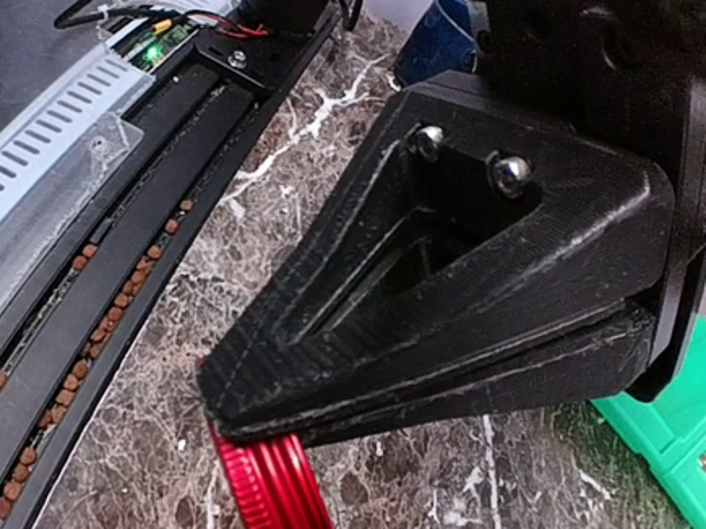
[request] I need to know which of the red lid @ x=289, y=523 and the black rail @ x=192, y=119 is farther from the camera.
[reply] the black rail
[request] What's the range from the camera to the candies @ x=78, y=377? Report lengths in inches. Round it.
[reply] 9 inches
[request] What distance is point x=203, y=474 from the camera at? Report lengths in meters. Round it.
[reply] 0.23 meters
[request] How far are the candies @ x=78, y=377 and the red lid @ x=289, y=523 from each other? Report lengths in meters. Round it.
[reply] 0.18 meters
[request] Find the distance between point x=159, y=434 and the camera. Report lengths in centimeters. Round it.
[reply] 23 centimeters
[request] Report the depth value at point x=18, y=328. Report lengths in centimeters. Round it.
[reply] 22 centimeters
